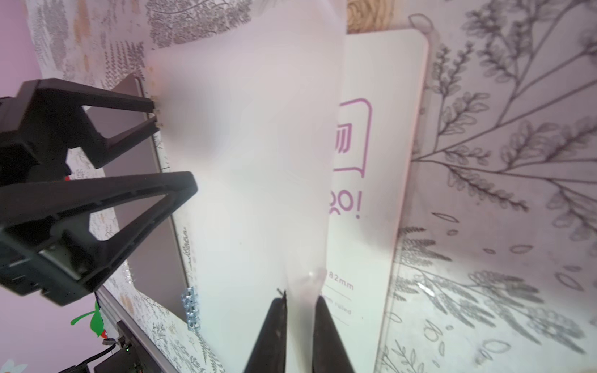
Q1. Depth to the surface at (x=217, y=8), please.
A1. 14.9 cm

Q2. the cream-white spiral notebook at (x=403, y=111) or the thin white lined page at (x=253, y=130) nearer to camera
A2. The cream-white spiral notebook

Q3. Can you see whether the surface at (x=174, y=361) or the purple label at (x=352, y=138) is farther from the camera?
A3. The surface at (x=174, y=361)

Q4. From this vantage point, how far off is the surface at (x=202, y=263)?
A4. 24.2 cm

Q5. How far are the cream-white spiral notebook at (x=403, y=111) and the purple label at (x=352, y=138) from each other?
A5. 2.5 cm

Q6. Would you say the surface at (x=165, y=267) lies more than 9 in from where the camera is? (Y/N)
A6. Y

